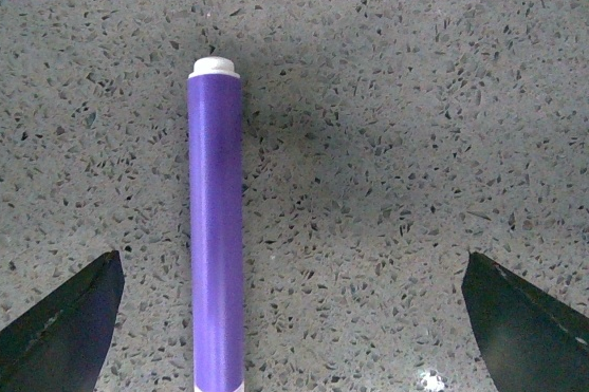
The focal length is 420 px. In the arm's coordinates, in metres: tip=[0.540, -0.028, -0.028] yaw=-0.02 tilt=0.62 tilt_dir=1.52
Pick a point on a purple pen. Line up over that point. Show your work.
Purple pen: at (214, 84)
Where the gripper would land: (273, 256)
Gap right in the picture ~ -0.020 m
Gap up in the picture ~ 0.050 m
Picture right, in the arm's axes = (cos(yaw), sin(yaw)) = (cos(-0.02), sin(-0.02)) = (1.000, -0.020)
Picture up, in the arm's axes = (-sin(yaw), cos(yaw)) = (0.020, 1.000)
Move = gap right * picture right + gap up * picture up = -0.020 * (1.000, -0.020) + 0.050 * (0.020, 1.000) = (-0.019, 0.050) m
Target = tip + move = (0.540, -0.028) + (-0.019, 0.050) = (0.521, 0.022) m
Length of the move = sqrt((-0.019)**2 + 0.050**2) = 0.053 m
Lined up before moving (within 0.02 m)? 0.053 >= 0.02, so no
